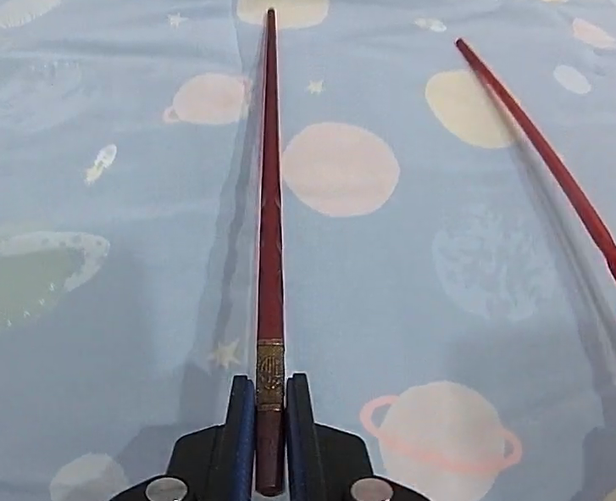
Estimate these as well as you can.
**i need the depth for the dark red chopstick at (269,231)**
I'd say 16.8 cm.

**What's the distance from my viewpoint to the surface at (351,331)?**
16.7 cm or so.

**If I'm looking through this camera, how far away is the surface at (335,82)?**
Depth: 23.3 cm.

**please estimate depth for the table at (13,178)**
About 18.7 cm from the camera.

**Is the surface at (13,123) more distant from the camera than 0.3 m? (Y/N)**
N.

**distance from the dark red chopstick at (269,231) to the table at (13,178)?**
About 11.2 cm.

